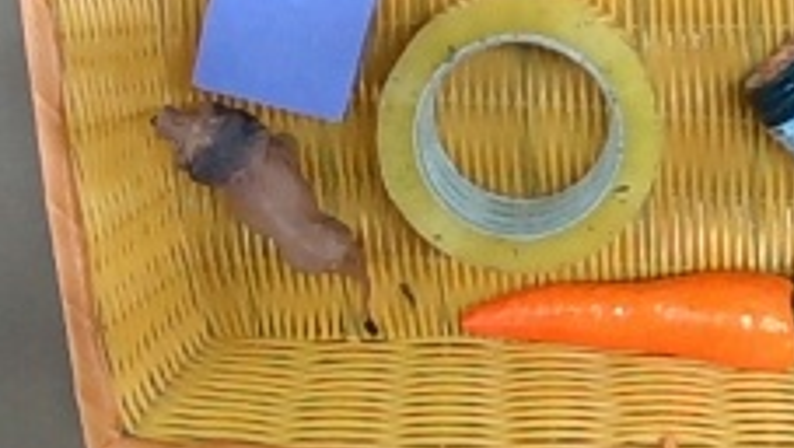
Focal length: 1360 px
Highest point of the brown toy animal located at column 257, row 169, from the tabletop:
72 mm
